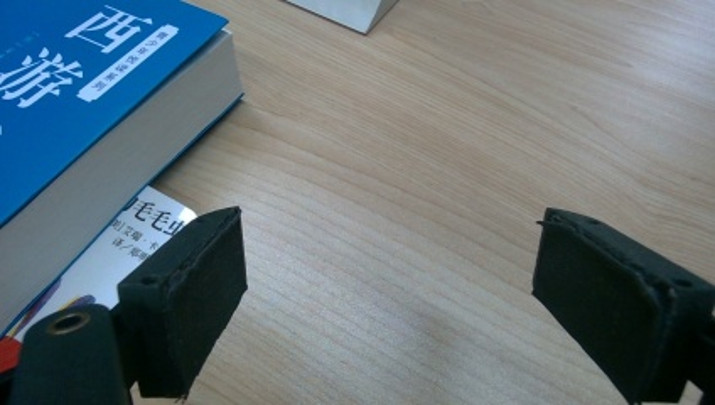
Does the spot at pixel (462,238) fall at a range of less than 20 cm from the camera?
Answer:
Yes
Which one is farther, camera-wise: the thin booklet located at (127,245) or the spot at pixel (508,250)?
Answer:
The spot at pixel (508,250)
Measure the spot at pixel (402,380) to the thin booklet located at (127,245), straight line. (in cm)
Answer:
11.3 cm
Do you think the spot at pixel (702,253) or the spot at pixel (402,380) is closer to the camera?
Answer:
The spot at pixel (402,380)
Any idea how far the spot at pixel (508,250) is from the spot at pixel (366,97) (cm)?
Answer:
10.5 cm
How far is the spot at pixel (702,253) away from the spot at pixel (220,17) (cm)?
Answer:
23.6 cm
